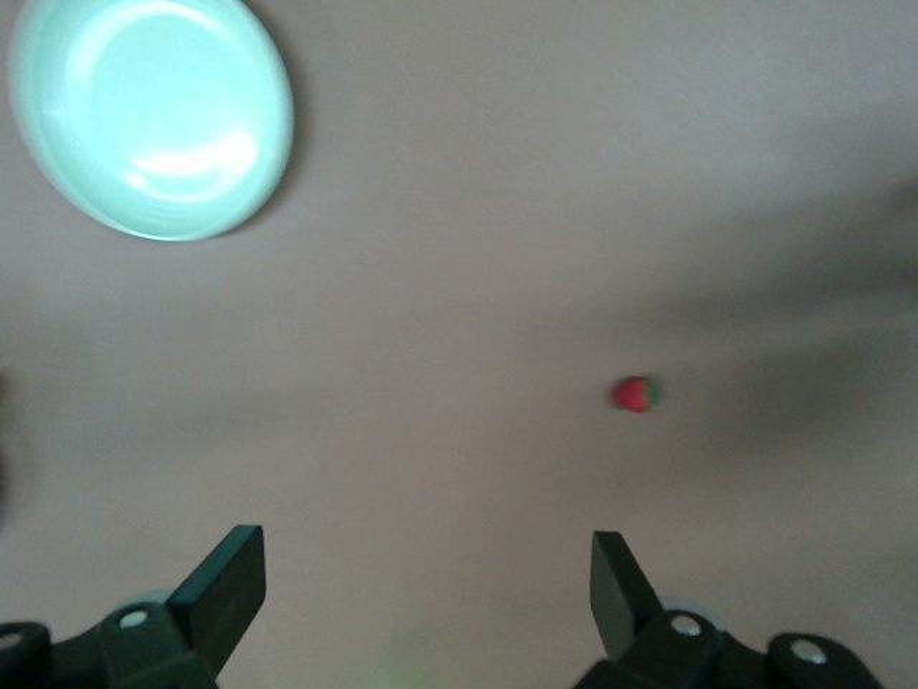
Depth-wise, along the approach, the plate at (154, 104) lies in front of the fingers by 28.9 centimeters.
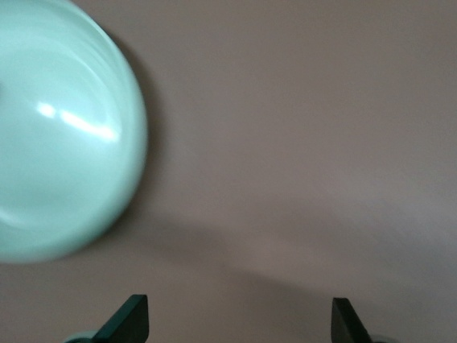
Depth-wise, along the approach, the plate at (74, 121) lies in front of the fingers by 9.1 centimeters.
